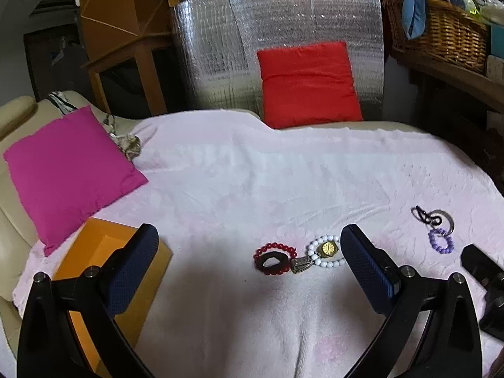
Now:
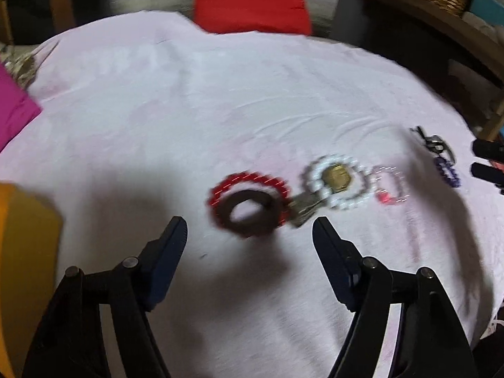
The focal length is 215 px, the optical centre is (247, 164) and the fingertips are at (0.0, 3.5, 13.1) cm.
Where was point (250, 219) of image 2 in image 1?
[273, 266]
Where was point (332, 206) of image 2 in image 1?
[318, 264]
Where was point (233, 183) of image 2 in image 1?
[268, 248]
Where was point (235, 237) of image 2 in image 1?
[263, 274]
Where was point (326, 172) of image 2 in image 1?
[320, 246]
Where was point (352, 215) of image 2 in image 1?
[329, 270]
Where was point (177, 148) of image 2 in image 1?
[242, 226]
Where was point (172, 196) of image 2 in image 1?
[235, 252]
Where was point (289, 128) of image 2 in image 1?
[308, 218]
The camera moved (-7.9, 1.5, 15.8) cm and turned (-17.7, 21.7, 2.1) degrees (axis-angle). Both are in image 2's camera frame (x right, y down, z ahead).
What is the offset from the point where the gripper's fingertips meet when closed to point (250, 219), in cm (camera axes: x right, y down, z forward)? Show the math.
Match in image 1: (273, 266)
Lens distortion: too large to triangulate
Depth ≈ 15.9 cm
Right of the camera = (x - centre x) * depth / focal length = (250 - 247) * 15.9 / 215 = 0.2 cm
Down from the camera = (y - centre y) * depth / focal length = (219 - 164) * 15.9 / 215 = 4.1 cm
From the fingertips = (right, down, depth) - fingertips = (0.2, 4.1, 15.9) - (0.0, 3.5, 13.1) = (0.2, 0.6, 2.8) cm
If I closed now, would that point be between the fingertips? no
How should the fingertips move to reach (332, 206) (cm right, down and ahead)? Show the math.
Match in image 1: (318, 264)
Lens distortion: too large to triangulate
Depth ≈ 16.8 cm
Right of the camera ≈ 7.2 cm
Down from the camera ≈ 3.6 cm
From the fingertips = (right, down, depth) - fingertips = (7.2, 3.6, 16.8) - (0.0, 3.5, 13.1) = (7.2, 0.1, 3.7) cm
If I closed now, would that point be between the fingertips? no
